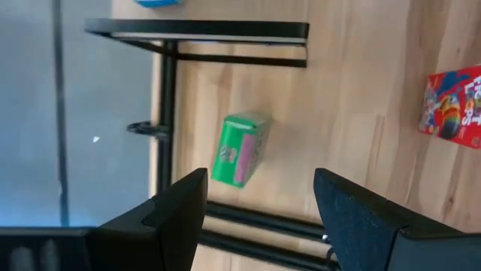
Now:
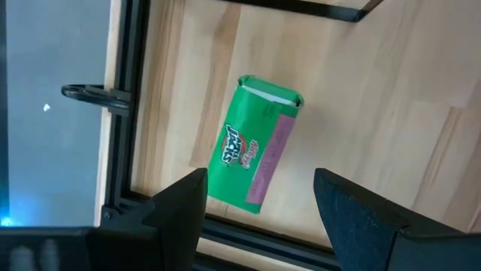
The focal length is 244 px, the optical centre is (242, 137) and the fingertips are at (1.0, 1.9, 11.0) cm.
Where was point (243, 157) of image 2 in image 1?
[231, 156]
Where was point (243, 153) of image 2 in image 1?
[230, 154]
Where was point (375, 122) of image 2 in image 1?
[329, 130]
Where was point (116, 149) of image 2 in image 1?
[161, 165]
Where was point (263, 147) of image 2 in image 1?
[238, 152]
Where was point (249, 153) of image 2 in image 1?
[232, 155]
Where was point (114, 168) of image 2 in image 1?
[161, 178]
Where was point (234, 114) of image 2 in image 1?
[224, 135]
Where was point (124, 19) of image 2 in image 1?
[162, 82]
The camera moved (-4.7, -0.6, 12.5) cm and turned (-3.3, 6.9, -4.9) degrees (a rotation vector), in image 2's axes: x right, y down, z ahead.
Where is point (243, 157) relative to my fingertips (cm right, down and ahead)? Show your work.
In image 1: (231, 156)
Lens distortion: small
Without the rotation = (231, 156) rotated by (3.3, -6.9, 4.9) degrees = (200, 140)
Disparity in x = 200 - 243 = -43 px
Pixels from centre = 200 - 242 = -42 px
Depth = (focal length * move right - pixels from centre * move ahead) / disparity = (244 * (-4.7) - (-42) * 12.5) / (-43) = (-1146.8 - (-525)) / (-43) = -621.8 / (-43) = 14.5 cm
Right of the camera = (x - centre x) * depth / focal length = (243 - 242) * 14.5 / 244 = 0.1 cm
Down from the camera = (y - centre y) * depth / focal length = (157 - 137) * 14.5 / 244 = 1.2 cm
Offset = (right, down, depth) - fingertips = (0.1, 1.2, 14.5) - (1.0, 1.9, 11.0) = (-0.9, -0.7, 3.5) cm
Would the fingertips close on that exact spot? no
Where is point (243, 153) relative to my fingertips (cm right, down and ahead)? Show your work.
In image 1: (230, 154)
Lens distortion: small
Without the rotation = (230, 154) rotated by (3.3, -6.9, 4.9) degrees = (199, 138)
Disparity in x = 199 - 243 = -44 px
Pixels from centre = 199 - 242 = -43 px
Depth = (focal length * move right - pixels from centre * move ahead) / disparity = (244 * (-4.7) - (-43) * 12.5) / (-44) = (-1146.8 - (-537.5)) / (-44) = -609.3 / (-44) = 13.8 cm
Right of the camera = (x - centre x) * depth / focal length = (243 - 242) * 13.8 / 244 = 0.1 cm
Down from the camera = (y - centre y) * depth / focal length = (153 - 137) * 13.8 / 244 = 0.9 cm
Offset = (right, down, depth) - fingertips = (0.1, 0.9, 13.8) - (1.0, 1.9, 11.0) = (-0.9, -1.0, 2.8) cm
Would the fingertips close on that exact spot? no
